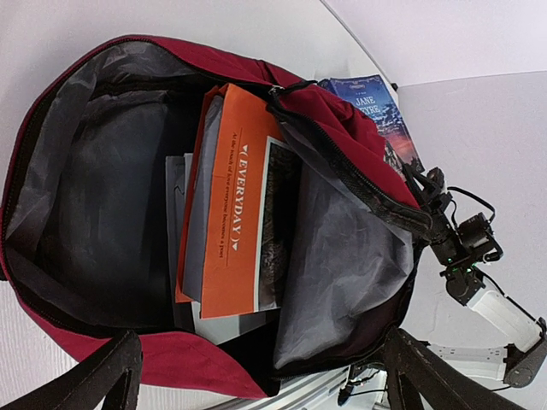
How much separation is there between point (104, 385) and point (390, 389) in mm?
94

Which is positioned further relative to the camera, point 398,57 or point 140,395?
point 398,57

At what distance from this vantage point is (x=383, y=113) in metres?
0.465

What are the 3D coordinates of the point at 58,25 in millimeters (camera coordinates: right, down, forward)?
(-181, -152, 177)

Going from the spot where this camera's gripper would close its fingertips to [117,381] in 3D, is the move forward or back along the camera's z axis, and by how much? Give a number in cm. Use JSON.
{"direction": "back", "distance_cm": 1.8}

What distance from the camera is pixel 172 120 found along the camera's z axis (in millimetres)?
253

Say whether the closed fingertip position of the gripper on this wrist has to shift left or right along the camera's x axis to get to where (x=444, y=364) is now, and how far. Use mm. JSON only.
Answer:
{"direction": "right", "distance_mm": 51}

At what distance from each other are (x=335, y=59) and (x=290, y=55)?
158 millimetres

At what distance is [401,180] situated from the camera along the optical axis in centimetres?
19.4

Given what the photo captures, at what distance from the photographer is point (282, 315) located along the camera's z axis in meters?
0.237

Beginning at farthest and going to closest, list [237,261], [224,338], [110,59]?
[224,338]
[237,261]
[110,59]

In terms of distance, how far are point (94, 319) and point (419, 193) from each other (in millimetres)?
491

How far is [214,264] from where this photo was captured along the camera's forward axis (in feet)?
0.645

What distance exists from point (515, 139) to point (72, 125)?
0.946m

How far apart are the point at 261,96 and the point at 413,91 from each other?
83.1cm

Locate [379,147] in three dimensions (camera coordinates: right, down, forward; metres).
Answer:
(0.106, -0.049, 0.255)

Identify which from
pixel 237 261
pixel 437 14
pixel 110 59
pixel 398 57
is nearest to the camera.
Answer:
pixel 110 59

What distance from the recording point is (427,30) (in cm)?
56.9

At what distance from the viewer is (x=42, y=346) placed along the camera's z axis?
0.559ft

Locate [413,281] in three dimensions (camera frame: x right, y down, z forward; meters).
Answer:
(0.159, 0.088, 0.279)

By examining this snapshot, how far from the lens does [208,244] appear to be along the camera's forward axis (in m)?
0.193

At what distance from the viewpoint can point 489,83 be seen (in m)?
0.660

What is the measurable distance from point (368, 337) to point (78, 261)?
270mm

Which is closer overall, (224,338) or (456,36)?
(224,338)

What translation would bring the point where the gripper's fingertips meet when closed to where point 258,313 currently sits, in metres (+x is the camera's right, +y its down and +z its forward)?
(-0.008, 0.061, 0.180)

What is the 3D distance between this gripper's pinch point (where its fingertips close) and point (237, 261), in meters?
0.121

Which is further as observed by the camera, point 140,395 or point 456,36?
point 456,36
